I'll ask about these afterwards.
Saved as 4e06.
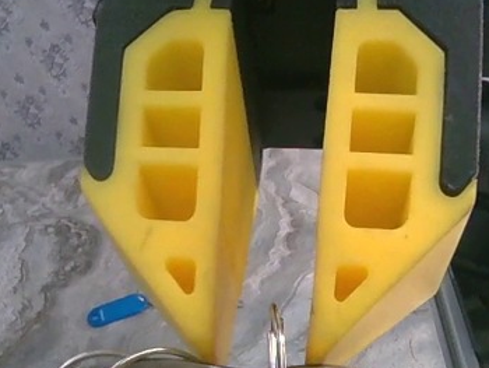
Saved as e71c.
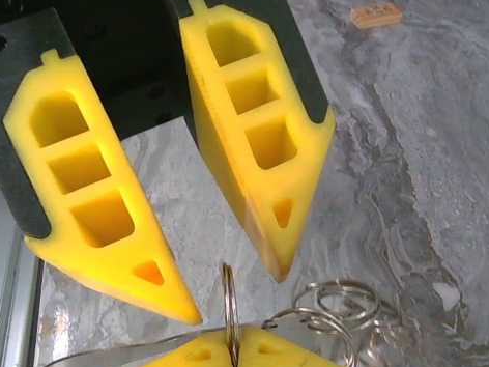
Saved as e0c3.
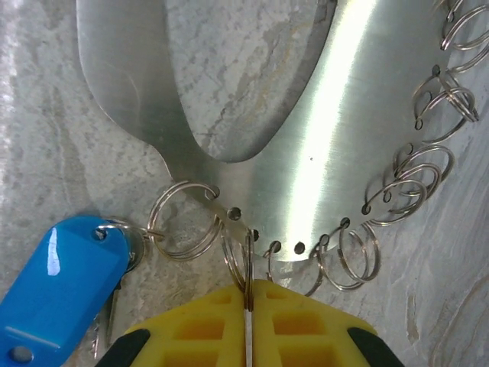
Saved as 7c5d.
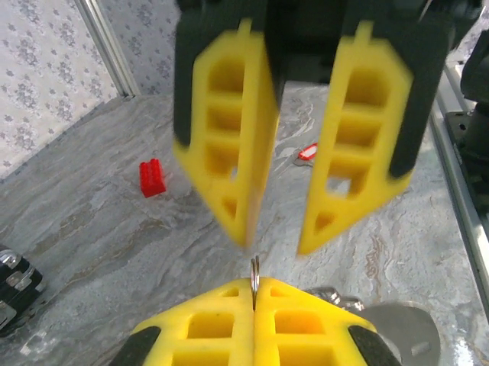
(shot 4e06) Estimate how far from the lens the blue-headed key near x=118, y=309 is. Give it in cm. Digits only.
43.4

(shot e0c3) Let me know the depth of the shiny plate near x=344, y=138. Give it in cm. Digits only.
10.3

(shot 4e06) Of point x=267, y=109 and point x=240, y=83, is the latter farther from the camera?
No.

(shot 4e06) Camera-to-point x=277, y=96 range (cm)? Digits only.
14.6

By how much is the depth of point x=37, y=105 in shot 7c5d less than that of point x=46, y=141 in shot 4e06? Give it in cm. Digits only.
16.8

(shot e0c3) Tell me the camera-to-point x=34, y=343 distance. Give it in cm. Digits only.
7.8

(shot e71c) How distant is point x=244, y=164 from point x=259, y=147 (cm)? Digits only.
0.9

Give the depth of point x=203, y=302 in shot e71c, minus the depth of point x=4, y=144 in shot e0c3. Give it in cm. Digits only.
21.1

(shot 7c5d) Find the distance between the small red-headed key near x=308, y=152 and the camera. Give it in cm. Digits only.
44.4

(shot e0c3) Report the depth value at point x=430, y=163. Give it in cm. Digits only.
11.7

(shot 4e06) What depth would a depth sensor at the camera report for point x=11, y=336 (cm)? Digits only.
42.8

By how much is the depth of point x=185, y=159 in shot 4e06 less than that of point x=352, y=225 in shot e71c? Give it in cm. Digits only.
23.6

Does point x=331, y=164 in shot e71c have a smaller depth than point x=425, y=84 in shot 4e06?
No.

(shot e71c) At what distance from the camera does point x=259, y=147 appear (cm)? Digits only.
9.7

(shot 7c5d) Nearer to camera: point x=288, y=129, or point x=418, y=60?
point x=418, y=60

